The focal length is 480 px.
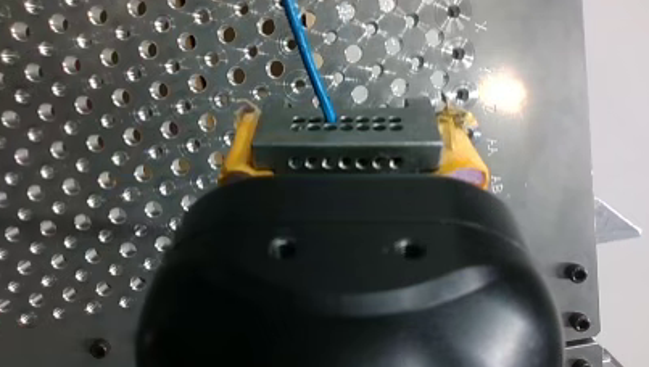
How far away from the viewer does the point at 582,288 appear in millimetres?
267

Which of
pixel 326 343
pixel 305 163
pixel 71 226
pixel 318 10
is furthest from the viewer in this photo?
pixel 71 226

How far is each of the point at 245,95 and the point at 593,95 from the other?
182 millimetres

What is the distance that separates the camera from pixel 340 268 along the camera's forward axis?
74 millimetres

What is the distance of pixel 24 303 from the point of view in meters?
0.276

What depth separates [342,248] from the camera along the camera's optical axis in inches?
3.06

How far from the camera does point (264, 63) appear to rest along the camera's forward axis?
24.4 centimetres

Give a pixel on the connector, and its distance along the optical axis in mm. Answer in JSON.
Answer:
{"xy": [348, 142], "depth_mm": 118}

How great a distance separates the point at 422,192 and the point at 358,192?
1.2 cm

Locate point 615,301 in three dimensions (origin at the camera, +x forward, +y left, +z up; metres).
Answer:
(0.290, -0.176, -0.072)

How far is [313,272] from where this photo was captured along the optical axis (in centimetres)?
7.4

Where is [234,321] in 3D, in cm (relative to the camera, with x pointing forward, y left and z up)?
(7.2, 1.3, -2.1)

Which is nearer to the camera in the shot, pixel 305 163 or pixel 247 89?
pixel 305 163

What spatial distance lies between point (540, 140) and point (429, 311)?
8.22 inches

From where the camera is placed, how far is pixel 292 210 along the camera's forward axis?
8.6 centimetres

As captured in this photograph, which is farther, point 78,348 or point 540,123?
point 78,348

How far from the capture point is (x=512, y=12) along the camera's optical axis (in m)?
0.237
